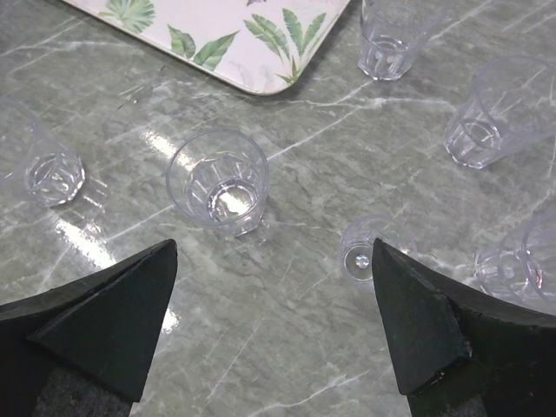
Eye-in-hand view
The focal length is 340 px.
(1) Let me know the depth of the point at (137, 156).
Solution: 14.9 inches
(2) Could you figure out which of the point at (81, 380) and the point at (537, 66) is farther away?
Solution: the point at (537, 66)
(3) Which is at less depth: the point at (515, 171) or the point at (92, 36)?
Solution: the point at (515, 171)
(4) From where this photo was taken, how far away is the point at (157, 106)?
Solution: 15.6 inches
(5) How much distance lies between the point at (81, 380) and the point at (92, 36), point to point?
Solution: 18.6 inches
